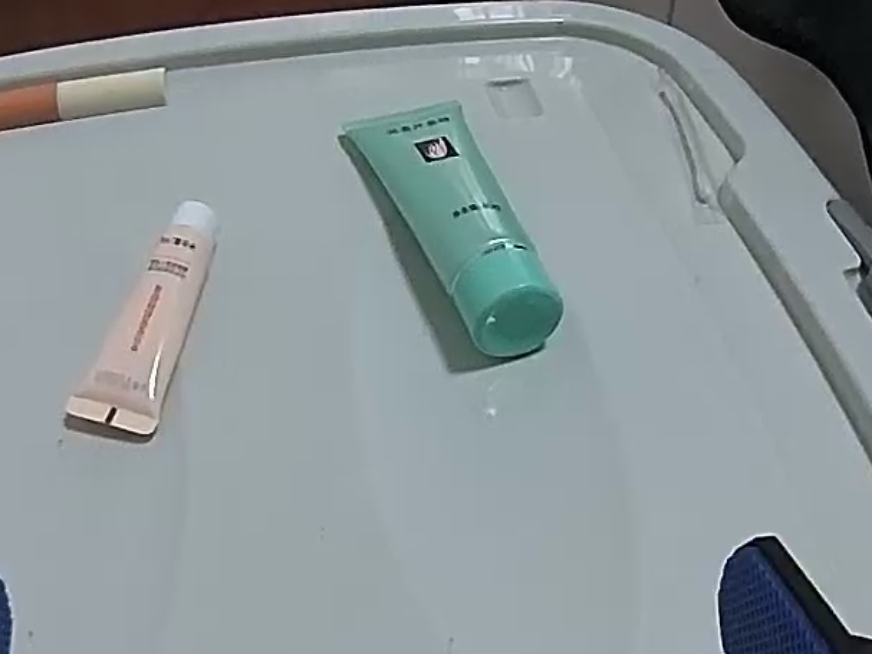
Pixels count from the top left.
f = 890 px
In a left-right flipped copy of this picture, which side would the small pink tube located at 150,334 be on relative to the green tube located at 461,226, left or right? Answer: right
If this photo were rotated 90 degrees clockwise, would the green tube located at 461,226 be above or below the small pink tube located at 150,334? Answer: below
